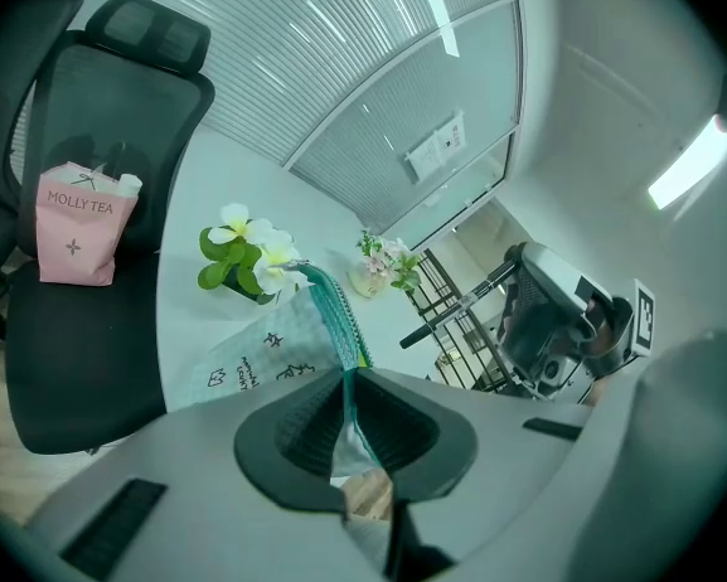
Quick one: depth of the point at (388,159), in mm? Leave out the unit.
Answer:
981
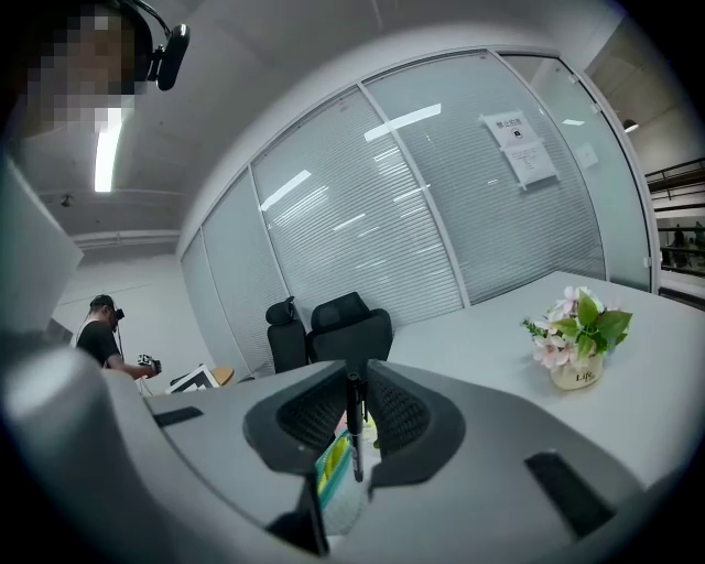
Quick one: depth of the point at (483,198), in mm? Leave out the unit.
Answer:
698
